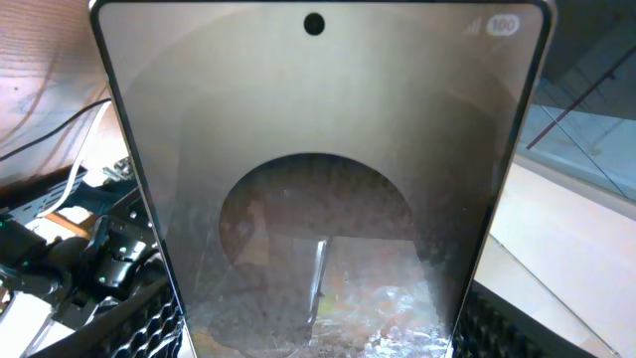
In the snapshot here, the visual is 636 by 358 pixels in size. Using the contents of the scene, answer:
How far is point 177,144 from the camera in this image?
6.4 centimetres

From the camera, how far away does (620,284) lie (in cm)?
111.8

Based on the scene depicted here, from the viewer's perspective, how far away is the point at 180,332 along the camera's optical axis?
8.9 cm

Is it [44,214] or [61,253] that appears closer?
[61,253]

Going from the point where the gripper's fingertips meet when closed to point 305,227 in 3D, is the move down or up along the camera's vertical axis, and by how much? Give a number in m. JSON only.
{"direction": "up", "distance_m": 0.023}

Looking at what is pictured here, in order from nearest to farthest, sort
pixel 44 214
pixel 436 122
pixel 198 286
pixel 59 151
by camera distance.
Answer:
pixel 436 122
pixel 198 286
pixel 59 151
pixel 44 214

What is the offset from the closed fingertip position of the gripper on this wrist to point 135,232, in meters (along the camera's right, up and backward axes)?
(-0.230, -0.033, -0.306)

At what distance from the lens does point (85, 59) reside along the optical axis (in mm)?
421

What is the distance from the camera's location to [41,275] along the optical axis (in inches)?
16.23

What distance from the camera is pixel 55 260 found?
425 mm

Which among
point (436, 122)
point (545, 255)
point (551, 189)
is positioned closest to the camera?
point (436, 122)

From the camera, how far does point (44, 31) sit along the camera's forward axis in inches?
13.01

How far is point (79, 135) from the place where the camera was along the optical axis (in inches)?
21.37

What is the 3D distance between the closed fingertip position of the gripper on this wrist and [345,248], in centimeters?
2.8

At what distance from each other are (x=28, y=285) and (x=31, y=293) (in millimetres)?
14

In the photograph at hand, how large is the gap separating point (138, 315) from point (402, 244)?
0.197 feet

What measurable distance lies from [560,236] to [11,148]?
5.861ft

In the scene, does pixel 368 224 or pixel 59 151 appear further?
pixel 59 151

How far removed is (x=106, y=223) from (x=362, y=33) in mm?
455

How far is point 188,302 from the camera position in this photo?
8.4cm

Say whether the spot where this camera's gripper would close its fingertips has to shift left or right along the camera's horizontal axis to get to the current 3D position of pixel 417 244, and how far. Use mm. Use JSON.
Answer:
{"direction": "right", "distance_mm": 23}

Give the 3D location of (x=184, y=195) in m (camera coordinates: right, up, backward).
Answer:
(-0.029, -0.003, -0.069)

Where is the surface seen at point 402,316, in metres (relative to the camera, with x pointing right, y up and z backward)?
(0.021, -0.036, -0.084)

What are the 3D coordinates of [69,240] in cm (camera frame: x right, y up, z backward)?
(-35.7, -8.6, -45.3)

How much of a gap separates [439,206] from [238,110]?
0.150 feet

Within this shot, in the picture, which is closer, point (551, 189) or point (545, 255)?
point (551, 189)

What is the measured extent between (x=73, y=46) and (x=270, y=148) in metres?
0.455
